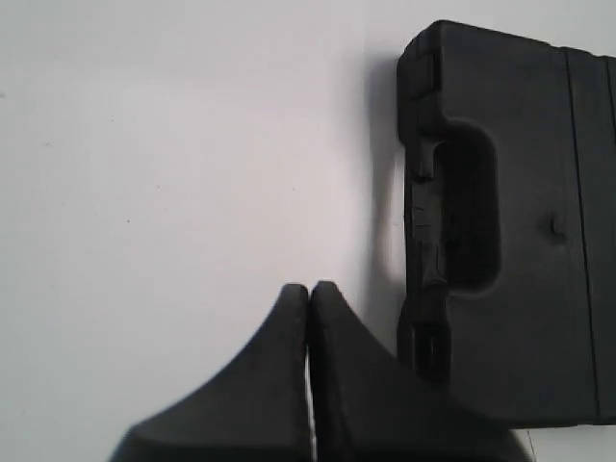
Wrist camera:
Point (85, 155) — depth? 30.4 centimeters.
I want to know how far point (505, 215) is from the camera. 31.9 centimeters.
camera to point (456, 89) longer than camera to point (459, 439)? Yes.
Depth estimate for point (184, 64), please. 33.5 centimeters.
